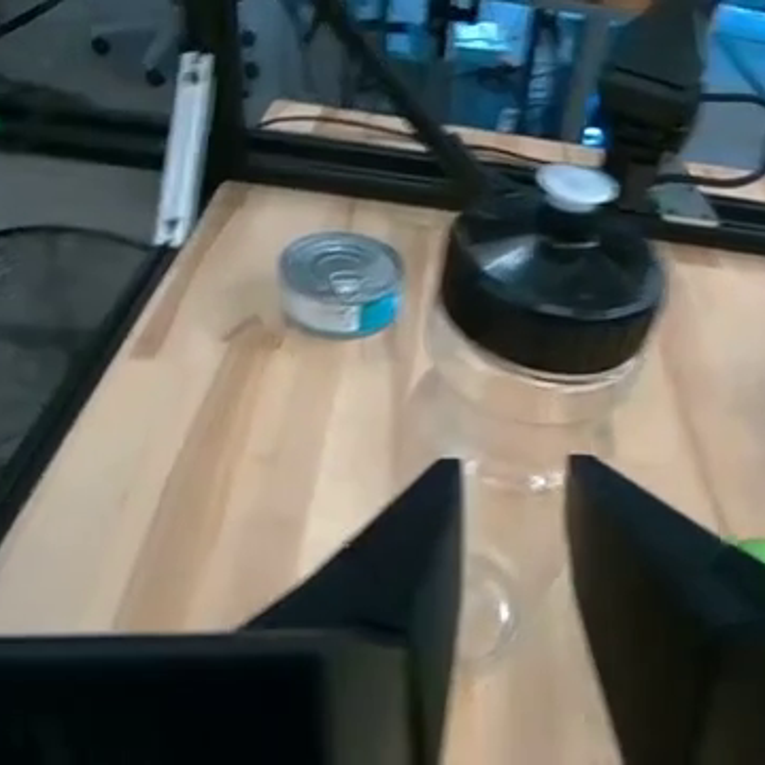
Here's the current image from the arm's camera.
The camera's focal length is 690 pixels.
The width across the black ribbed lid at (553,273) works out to 6.0 centimeters.
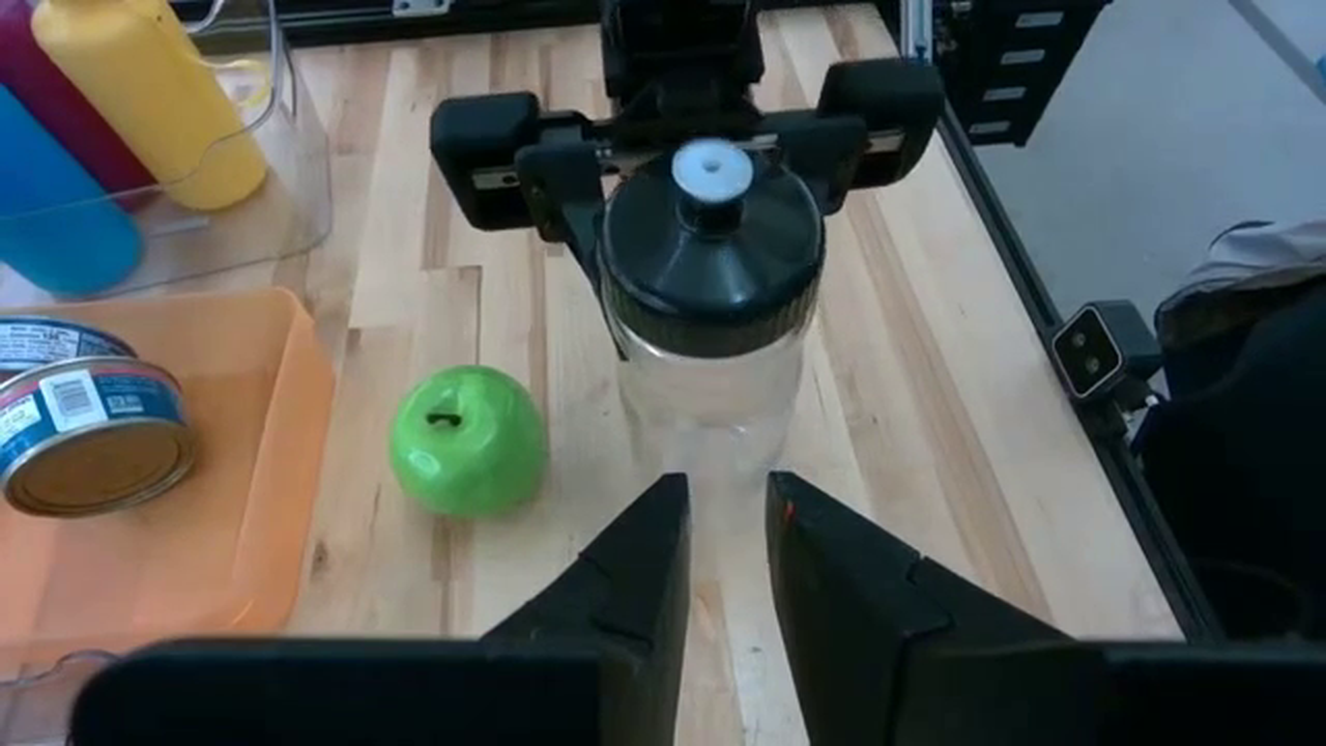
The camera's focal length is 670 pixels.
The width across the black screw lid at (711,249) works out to 6.3 centimeters.
